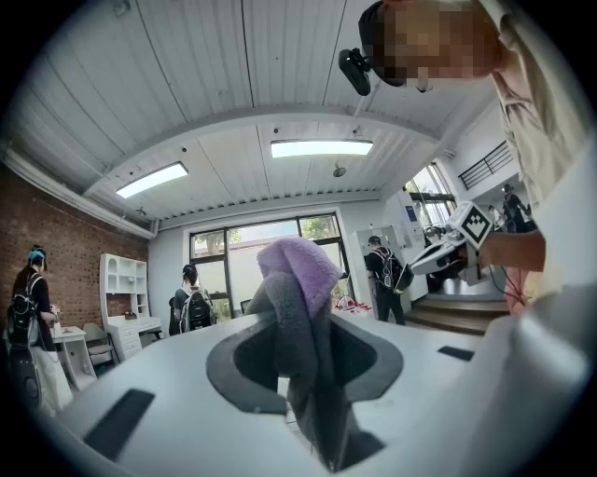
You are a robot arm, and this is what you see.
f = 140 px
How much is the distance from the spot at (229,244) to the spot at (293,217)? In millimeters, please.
1644 millimeters
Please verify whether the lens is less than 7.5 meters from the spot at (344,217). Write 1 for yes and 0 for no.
1
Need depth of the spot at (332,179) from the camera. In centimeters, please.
263.5 centimeters
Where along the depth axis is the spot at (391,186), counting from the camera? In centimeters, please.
285.0 centimeters
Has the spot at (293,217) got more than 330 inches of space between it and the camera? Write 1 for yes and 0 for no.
0
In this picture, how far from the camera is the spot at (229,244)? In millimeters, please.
3051 millimeters
